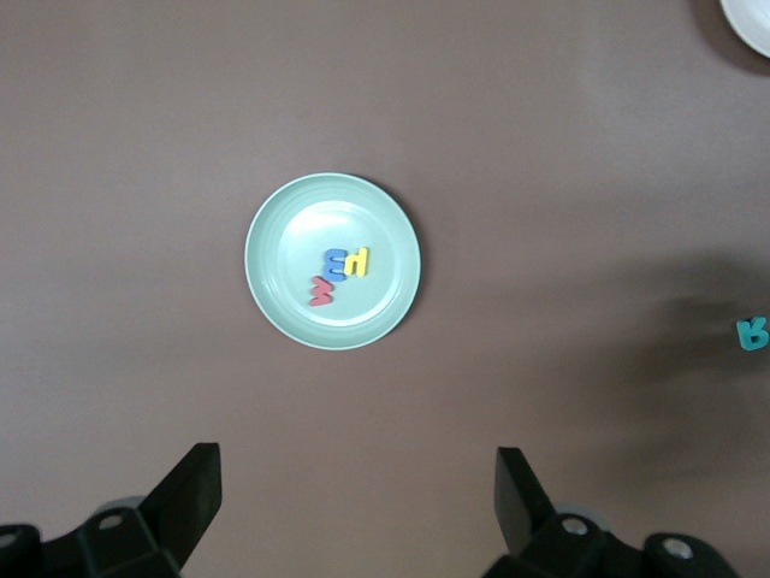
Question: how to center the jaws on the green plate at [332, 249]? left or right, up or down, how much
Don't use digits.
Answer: left five centimetres, up eight centimetres

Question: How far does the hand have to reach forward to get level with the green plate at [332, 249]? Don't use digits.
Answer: thirty-eight centimetres

